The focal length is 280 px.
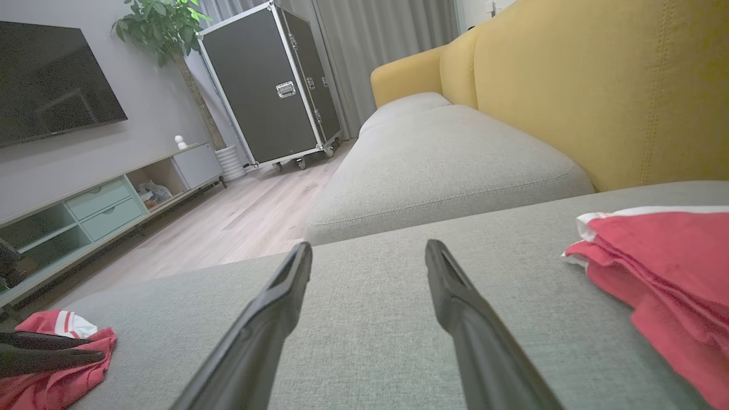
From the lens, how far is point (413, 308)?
0.220 metres

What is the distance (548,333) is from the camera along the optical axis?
173 mm

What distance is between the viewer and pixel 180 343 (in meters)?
0.261

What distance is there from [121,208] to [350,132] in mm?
2435

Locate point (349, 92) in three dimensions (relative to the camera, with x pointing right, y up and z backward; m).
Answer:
(-0.177, 1.589, -3.281)

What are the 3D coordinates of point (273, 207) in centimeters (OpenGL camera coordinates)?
(-61.3, 13.6, -188.1)

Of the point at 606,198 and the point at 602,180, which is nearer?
the point at 606,198

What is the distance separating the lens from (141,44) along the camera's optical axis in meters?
2.558

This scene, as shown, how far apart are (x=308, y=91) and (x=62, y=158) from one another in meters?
1.833

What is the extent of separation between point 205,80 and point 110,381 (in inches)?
155.72

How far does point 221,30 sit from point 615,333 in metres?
2.864

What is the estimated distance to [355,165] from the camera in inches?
29.68

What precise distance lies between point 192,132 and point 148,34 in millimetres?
921

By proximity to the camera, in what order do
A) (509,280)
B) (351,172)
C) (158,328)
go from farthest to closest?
(351,172) → (158,328) → (509,280)

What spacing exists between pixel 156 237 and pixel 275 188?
3.026 feet

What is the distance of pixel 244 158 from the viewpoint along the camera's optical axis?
3.669 meters

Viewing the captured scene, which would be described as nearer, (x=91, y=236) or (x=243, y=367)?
(x=243, y=367)

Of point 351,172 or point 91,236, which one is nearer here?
point 351,172

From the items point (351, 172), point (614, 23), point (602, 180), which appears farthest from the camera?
point (351, 172)

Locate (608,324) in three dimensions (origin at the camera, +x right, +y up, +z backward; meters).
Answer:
(0.150, -0.059, -0.167)

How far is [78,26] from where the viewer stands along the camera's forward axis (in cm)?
202.9

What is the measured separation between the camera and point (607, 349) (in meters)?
0.154

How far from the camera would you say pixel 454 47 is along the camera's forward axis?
1.607 metres
